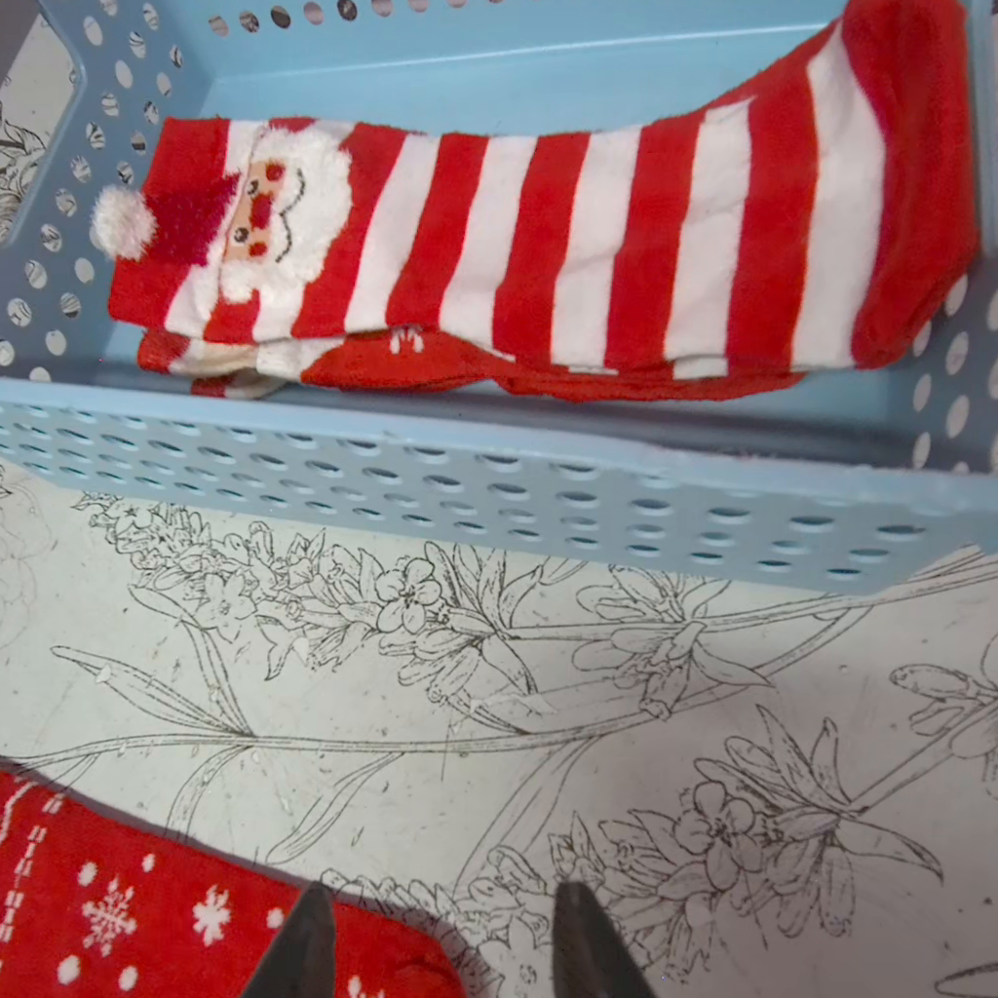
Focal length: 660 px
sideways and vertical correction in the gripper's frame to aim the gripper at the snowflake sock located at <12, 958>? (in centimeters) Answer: The sideways and vertical offset from the gripper's axis to the snowflake sock located at <12, 958> is 12.1 cm left and 9.0 cm down.
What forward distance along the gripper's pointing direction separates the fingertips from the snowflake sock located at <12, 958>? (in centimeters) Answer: I'd say 5.4 cm.
